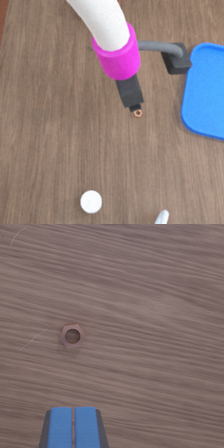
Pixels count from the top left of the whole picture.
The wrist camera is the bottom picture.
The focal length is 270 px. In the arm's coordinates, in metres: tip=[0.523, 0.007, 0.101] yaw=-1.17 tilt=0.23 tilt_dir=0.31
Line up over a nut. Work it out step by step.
Nut: at (72, 343)
Going straight down, the gripper lands at: (70, 361)
Gap right in the image ≈ 0.002 m
Gap up in the image ≈ 0.015 m
Image right, in the arm's axes = (cos(yaw), sin(yaw)) = (cos(-1.17), sin(-1.17)) = (0.390, -0.921)
Image up, in the arm's axes = (-sin(yaw), cos(yaw)) = (0.921, 0.390)
Move = gap right × image right + gap up × image up = 0.002 × (0.390, -0.921) + 0.015 × (0.921, 0.390) = (0.015, 0.004) m
Goal = tip + move = (0.523, 0.007) + (0.015, 0.004) = (0.538, 0.011) m
Length of the move = √(0.015² + 0.004²) = 0.016 m
Already lined up (within 0.02 m)? 0.016 < 0.02, so yes
